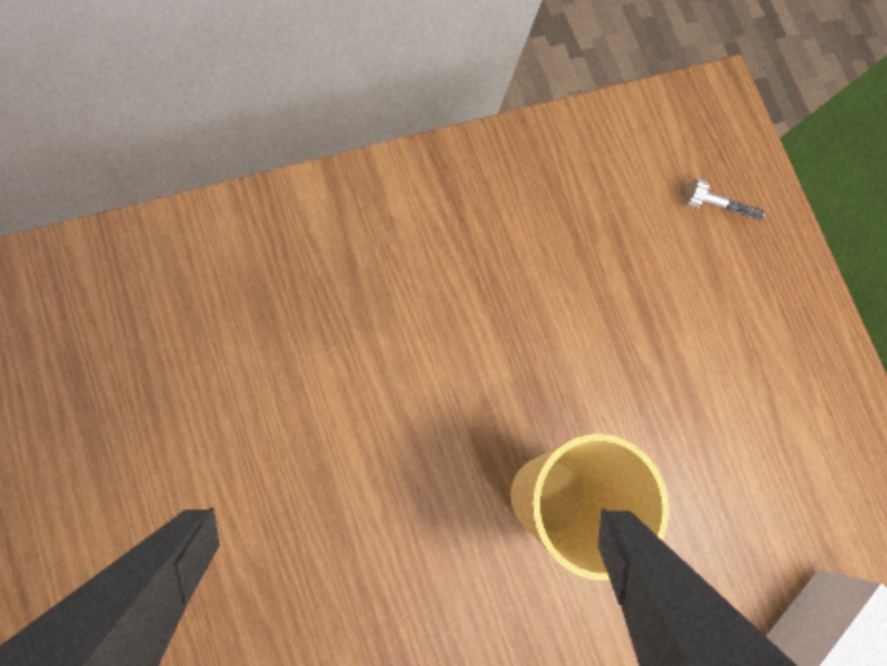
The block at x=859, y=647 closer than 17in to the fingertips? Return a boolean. True
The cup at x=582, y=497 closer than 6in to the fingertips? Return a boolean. False
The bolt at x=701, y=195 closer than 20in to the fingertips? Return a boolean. True
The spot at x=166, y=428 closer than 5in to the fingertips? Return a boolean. False
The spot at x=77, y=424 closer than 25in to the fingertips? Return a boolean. True
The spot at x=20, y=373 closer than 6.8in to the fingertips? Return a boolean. False
